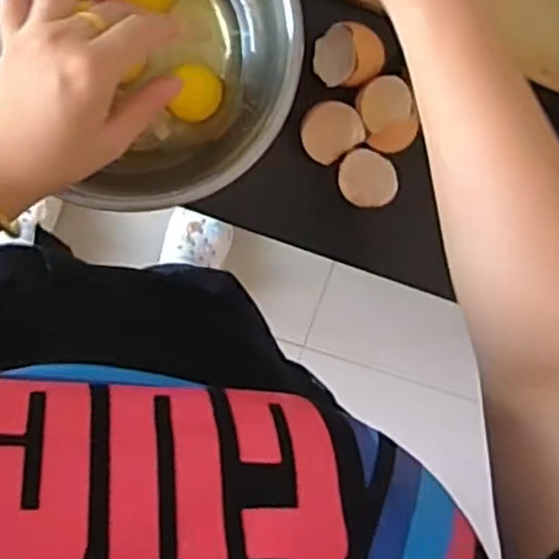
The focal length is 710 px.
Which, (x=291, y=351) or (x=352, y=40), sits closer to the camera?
(x=352, y=40)

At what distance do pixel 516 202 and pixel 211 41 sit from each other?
0.255m

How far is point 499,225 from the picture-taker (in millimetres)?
334

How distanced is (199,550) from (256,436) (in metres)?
0.044

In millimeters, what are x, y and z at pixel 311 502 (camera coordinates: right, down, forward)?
(10, 69, 230)

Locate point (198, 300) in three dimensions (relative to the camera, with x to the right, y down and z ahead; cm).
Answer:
(-6.0, 1.4, 51.8)

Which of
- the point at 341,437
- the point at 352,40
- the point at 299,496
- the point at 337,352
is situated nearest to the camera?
the point at 299,496

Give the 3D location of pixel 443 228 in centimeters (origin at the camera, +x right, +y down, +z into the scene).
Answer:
(8.6, -2.7, 37.2)

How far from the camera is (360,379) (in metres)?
1.305

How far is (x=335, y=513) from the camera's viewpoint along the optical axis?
229 millimetres

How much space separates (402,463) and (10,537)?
0.135 m

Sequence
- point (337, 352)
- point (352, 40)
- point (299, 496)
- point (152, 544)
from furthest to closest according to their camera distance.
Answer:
point (337, 352)
point (352, 40)
point (299, 496)
point (152, 544)

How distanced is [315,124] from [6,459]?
1.089ft

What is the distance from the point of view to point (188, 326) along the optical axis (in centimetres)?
51.1

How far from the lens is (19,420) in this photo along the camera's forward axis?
0.749ft

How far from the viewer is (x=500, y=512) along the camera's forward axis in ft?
1.057

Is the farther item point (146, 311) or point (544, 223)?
point (146, 311)

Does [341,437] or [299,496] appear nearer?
[299,496]

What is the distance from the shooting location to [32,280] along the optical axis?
1.488 feet

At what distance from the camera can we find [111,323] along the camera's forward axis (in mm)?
486

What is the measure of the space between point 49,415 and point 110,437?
0.84 inches

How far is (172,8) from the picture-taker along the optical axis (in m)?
0.472

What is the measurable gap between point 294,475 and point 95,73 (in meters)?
0.200
